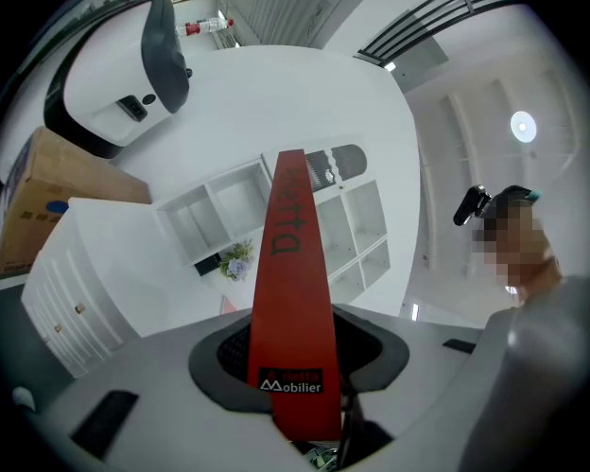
Along the viewing direction, how far away is the point at (x=387, y=153)?
0.66 m
How far is the point at (x=390, y=181) from where the picture was taken?
0.69 m
camera distance: the point at (x=197, y=139) less than the point at (x=288, y=290)? (yes/no)
no
How do the point at (x=392, y=329) and the point at (x=276, y=283) compare, which is closer to the camera?
the point at (x=392, y=329)
